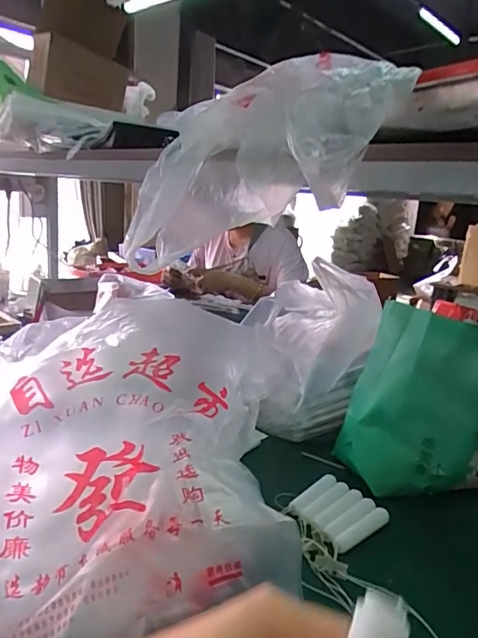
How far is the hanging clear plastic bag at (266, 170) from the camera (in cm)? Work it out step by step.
Edges: (124, 256), (418, 70)
True size ~ 38.9 cm
Size in the image = sqrt((418 - 124)**2 + (256 - 70)**2) = 348 px
Focal length ~ 470 px
Depth = focal length * true size / size in the image = 470 * 38.9 / 348 = 52.5 cm
